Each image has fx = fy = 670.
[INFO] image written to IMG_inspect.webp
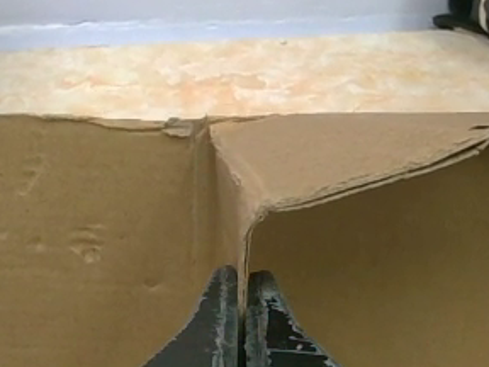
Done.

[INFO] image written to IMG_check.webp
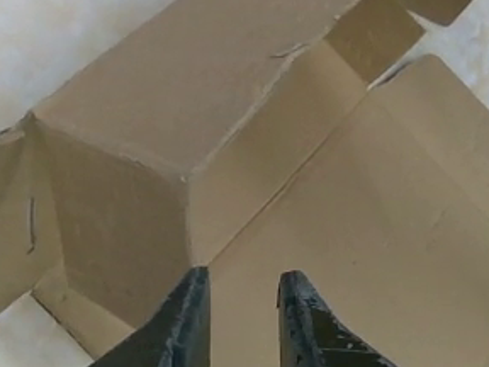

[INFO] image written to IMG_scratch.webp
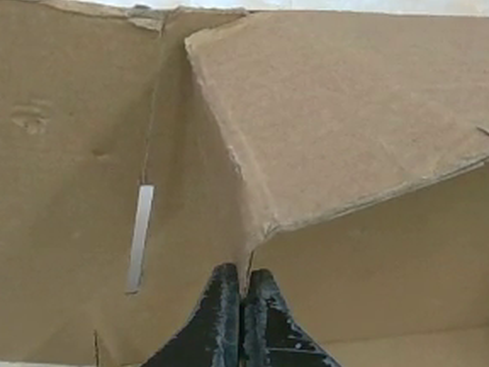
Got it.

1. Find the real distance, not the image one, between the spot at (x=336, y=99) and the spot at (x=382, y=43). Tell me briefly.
The actual distance between the spot at (x=336, y=99) and the spot at (x=382, y=43) is close to 2.9cm.
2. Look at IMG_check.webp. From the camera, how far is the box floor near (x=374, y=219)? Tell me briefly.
The z-distance from the camera to the box floor near (x=374, y=219) is 43.0cm.
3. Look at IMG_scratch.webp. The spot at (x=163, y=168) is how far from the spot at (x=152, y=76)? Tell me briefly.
The estimated distance from the spot at (x=163, y=168) to the spot at (x=152, y=76) is 3.3cm.
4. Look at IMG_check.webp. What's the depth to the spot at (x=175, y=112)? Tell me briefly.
The distance between the lens and the spot at (x=175, y=112) is 17.5cm.
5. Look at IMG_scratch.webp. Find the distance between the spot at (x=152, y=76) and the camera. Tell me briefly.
The spot at (x=152, y=76) appears at a camera distance of 17.1cm.
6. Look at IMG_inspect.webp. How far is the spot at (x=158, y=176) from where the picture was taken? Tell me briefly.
The depth of the spot at (x=158, y=176) is 17.2cm.
